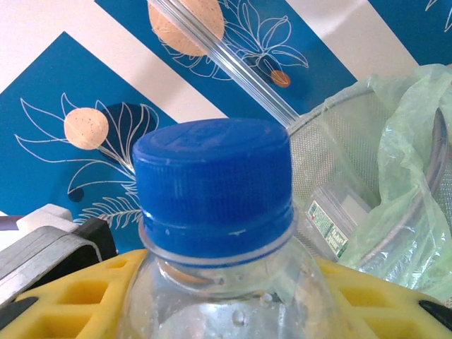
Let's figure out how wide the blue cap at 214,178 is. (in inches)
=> ~1.5 inches.
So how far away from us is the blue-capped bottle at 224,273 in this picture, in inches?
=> ~2.5 inches.
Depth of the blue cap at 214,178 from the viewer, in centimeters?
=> ~5.9 centimeters.
